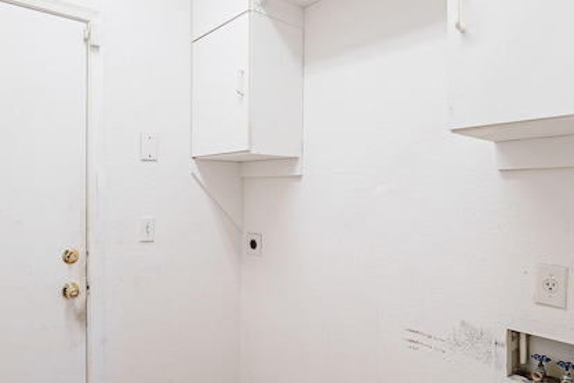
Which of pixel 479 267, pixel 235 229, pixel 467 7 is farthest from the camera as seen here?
pixel 235 229

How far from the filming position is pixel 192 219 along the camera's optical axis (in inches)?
77.7

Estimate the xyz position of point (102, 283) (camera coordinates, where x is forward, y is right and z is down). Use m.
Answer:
(1.67, -0.81, 0.40)

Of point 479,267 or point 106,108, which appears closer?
point 479,267

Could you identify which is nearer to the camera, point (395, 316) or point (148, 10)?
point (395, 316)

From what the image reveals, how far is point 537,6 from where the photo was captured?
879 mm

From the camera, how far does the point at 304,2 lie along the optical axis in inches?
71.2

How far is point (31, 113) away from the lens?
57.9 inches

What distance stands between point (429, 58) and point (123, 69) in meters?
1.27

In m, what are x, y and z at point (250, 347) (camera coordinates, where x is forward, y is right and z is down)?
(2.13, -0.21, 0.85)

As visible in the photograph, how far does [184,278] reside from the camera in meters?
1.94

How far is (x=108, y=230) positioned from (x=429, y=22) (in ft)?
4.94

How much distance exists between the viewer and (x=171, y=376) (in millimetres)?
1894

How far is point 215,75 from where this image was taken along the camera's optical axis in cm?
181

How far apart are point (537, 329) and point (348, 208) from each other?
0.74 metres

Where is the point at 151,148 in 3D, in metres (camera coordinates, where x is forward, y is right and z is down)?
(1.83, -0.65, -0.20)

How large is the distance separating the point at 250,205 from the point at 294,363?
81cm

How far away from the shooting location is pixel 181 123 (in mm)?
1935

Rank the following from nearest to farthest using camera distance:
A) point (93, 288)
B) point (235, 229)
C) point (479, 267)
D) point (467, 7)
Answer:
point (467, 7) → point (479, 267) → point (93, 288) → point (235, 229)

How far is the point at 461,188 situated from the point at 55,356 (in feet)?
5.46

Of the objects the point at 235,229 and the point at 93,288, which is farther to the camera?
the point at 235,229

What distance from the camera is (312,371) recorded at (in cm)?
181

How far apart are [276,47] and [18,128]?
43.2 inches
